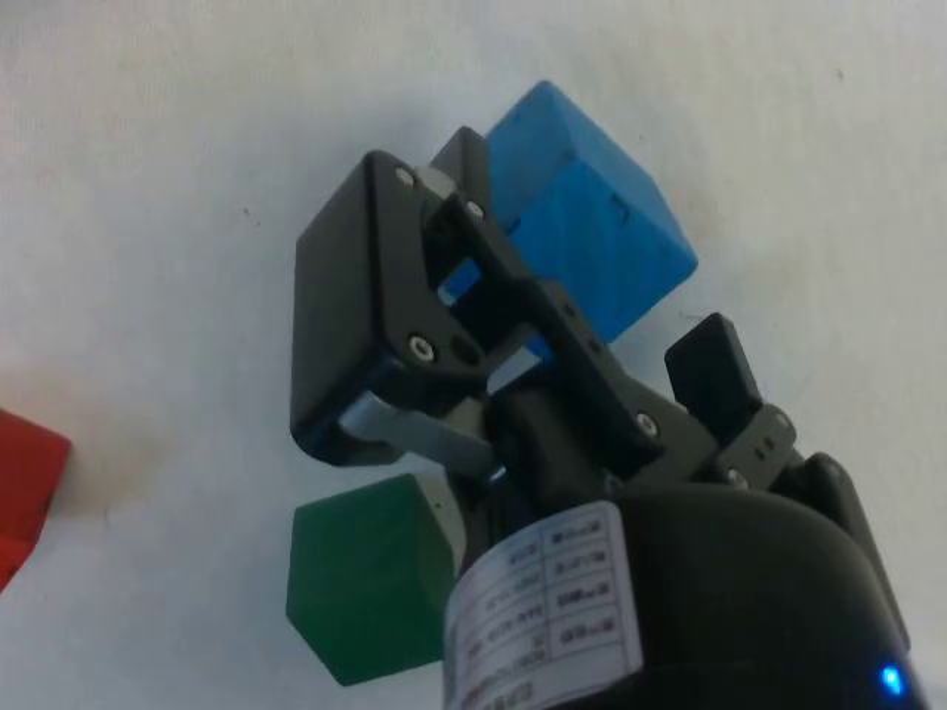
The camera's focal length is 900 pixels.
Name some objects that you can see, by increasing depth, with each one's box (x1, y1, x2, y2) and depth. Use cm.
1. blue cube: [487, 81, 697, 342]; 22.1 cm
2. red cube: [0, 410, 71, 590]; 29.8 cm
3. green cube: [287, 475, 454, 686]; 30.9 cm

